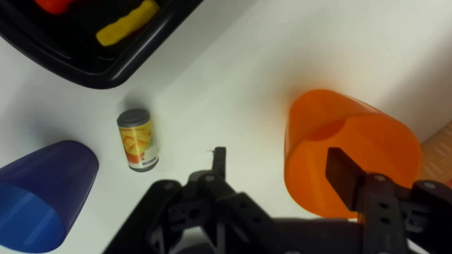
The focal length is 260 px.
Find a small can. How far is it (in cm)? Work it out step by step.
Location: (137, 141)
Edge pixels: (131, 109), (147, 170)
Apparent span = √((147 − 131)² + (170 − 109)²) = 63 px
Physical span ≈ 5.7 cm
Distance from the camera = focal length × physical span ÷ apparent span = 260 × 5.7 ÷ 63 = 23.5 cm
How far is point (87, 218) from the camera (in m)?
0.305
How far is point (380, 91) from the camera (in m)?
0.213
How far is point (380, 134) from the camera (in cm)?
18.0
